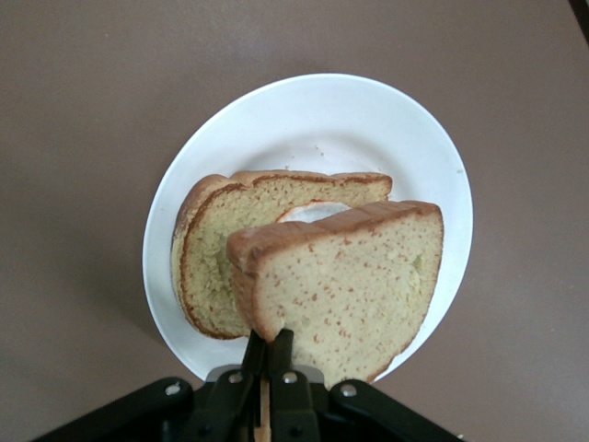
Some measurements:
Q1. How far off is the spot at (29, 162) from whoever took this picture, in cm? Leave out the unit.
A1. 19

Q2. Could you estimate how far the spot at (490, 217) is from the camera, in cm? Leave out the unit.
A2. 30

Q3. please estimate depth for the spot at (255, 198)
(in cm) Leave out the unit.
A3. 20

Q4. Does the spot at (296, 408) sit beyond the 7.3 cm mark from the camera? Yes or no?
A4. yes

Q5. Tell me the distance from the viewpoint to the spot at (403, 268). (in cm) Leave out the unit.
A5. 20

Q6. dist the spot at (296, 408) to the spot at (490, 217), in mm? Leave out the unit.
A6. 270

